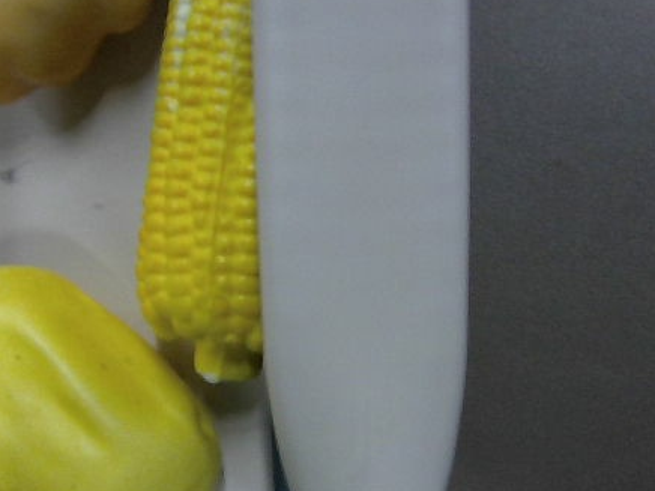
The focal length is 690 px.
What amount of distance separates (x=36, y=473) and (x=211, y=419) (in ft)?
0.18

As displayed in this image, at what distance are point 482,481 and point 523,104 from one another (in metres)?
0.10

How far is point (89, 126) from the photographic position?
0.699ft

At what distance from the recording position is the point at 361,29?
120 mm

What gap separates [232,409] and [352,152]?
0.358 ft

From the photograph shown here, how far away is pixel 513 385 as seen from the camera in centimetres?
18.8

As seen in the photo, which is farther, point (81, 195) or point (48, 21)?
point (81, 195)

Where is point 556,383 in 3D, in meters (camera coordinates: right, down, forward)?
(0.060, 0.036, 0.185)

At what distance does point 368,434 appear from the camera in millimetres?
125

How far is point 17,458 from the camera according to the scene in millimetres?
162

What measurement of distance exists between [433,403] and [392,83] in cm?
5.7

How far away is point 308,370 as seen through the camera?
0.12 m

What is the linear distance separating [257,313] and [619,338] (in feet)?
0.32

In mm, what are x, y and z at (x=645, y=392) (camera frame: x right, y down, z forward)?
(81, 37, 180)

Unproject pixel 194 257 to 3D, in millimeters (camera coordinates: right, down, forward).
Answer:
(-28, 3, 145)

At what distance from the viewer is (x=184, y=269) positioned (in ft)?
0.48

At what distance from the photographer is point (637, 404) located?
0.18m

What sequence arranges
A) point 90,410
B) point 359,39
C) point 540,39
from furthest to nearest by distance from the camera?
point 540,39
point 90,410
point 359,39

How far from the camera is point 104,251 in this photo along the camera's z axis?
212 millimetres

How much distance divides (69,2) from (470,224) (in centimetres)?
12.1

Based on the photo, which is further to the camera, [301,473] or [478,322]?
[478,322]

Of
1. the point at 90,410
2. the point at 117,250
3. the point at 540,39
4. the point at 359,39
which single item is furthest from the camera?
the point at 117,250

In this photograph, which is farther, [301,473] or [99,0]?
[99,0]
